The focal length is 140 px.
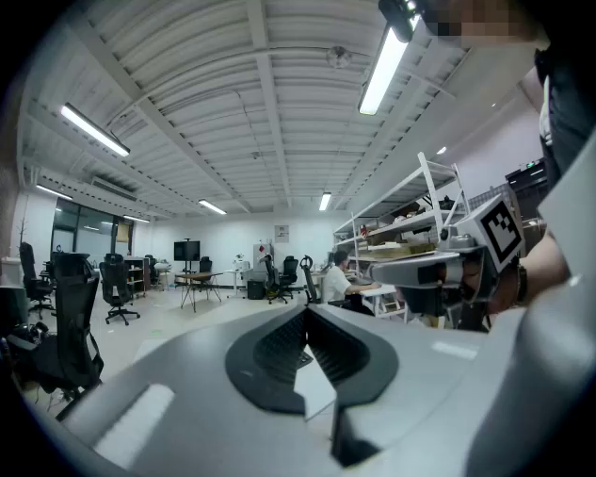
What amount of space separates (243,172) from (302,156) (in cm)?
130.1

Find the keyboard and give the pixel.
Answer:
(300, 357)

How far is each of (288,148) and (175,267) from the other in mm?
5361

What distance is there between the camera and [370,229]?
7.130 ft

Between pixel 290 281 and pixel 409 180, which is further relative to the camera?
pixel 290 281

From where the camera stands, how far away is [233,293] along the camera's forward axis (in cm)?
376.2

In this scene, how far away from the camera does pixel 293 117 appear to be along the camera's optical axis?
5.023 ft

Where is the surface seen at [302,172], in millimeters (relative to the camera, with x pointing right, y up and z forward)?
(98, 1427, 2882)

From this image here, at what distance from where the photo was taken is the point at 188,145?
66.35 inches

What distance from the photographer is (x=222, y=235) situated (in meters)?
4.588

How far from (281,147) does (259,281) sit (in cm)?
293.1

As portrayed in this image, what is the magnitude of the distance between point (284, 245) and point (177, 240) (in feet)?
13.596

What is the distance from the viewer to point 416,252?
1.303m

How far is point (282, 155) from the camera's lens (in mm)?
2059

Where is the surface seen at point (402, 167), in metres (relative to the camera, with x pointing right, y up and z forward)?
(1.767, 1.205, 1.932)

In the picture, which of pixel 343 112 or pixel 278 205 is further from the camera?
pixel 278 205

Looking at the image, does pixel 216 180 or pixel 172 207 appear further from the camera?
pixel 172 207

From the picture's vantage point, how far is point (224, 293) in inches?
145.56
